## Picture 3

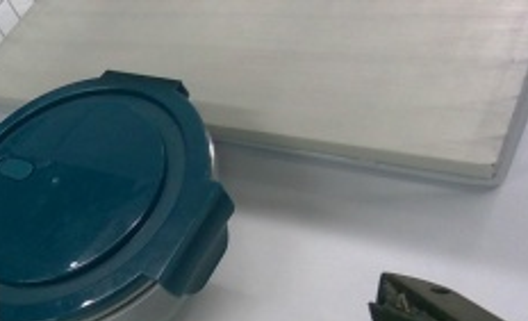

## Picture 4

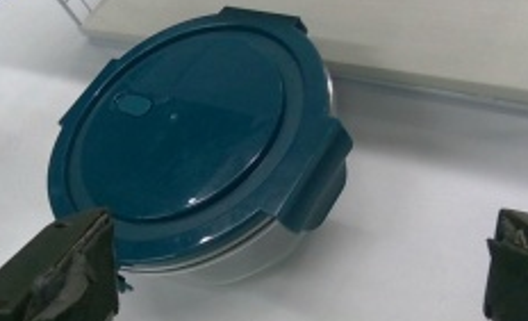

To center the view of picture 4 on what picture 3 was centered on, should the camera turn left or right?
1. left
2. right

2.

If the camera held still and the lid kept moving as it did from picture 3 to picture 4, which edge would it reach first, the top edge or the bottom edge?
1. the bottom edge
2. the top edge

2.

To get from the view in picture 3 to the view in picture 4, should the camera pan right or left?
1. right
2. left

2.

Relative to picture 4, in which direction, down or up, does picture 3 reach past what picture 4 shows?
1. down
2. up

2.

